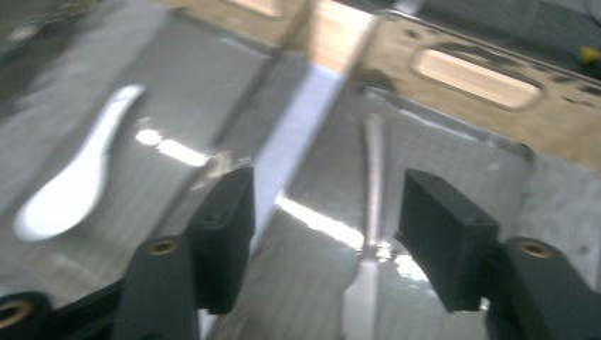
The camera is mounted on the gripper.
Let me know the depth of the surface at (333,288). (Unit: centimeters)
21.1 cm
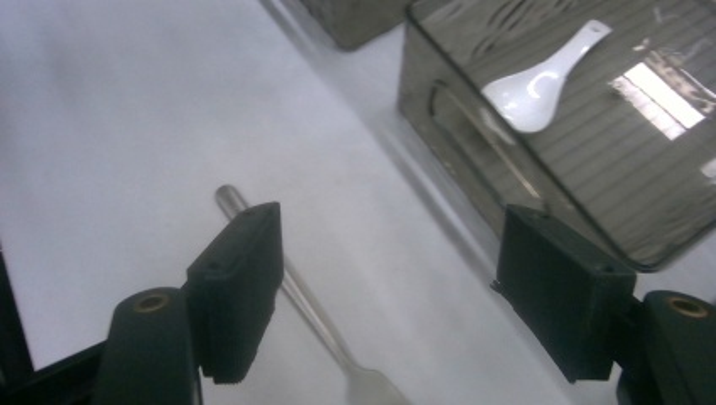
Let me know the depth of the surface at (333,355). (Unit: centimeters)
19.2 cm
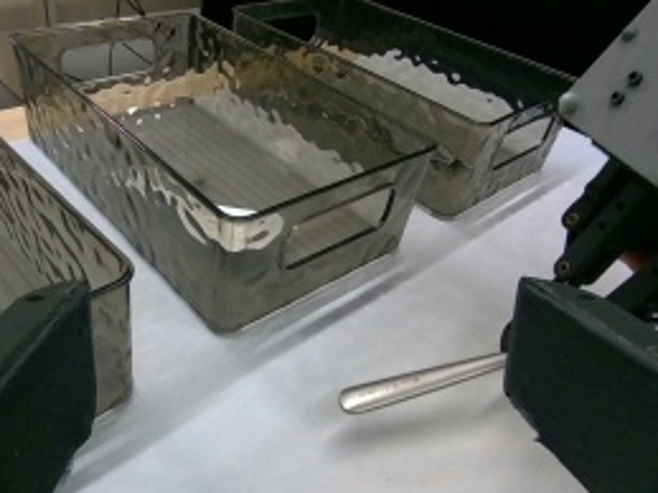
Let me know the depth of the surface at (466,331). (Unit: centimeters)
32.2 cm
